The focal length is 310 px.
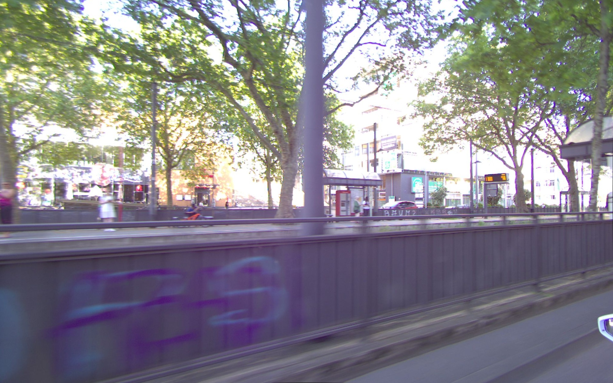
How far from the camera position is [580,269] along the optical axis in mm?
4667

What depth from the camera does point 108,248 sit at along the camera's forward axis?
9631 millimetres

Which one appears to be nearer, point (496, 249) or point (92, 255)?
point (496, 249)

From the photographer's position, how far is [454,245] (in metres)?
3.25

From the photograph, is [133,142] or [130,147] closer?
[130,147]

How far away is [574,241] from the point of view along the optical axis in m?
4.68

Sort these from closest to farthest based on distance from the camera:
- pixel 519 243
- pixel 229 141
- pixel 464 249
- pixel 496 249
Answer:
pixel 464 249 < pixel 496 249 < pixel 519 243 < pixel 229 141

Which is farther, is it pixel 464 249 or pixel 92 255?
pixel 92 255

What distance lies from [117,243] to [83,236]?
0.99m

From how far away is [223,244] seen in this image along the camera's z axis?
10.6 meters

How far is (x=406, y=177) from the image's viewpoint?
5501cm

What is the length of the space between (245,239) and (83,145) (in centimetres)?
2754

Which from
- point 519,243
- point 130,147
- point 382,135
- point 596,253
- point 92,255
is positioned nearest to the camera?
point 519,243

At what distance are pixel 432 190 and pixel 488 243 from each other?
159 ft

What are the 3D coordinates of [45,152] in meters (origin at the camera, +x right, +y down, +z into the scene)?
(-21.82, -3.31, 26.06)

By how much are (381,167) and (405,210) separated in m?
32.9

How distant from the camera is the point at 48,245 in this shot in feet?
29.7

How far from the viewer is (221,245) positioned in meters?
10.2

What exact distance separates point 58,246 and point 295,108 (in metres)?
9.95

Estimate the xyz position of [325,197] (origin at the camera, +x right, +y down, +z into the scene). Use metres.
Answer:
(0.14, 0.02, 2.63)

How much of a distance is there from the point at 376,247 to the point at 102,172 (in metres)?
54.0

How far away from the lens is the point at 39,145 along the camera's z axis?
1023 inches

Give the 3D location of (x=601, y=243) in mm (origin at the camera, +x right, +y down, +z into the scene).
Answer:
(4843, 787, 5202)
